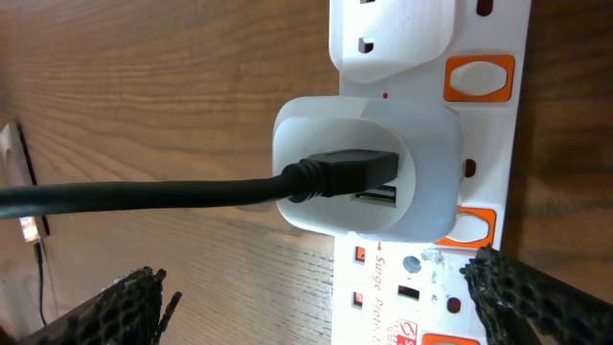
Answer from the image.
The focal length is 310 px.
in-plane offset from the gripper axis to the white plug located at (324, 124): right 0.7 cm and up 4.3 cm
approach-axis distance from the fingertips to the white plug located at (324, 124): 2.7 cm
